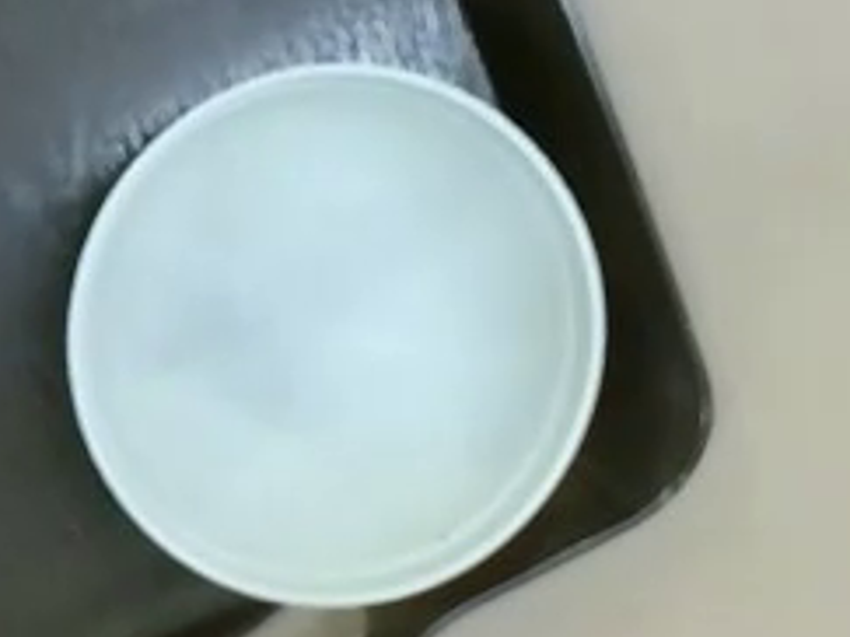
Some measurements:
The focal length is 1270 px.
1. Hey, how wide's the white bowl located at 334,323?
12.1 centimetres
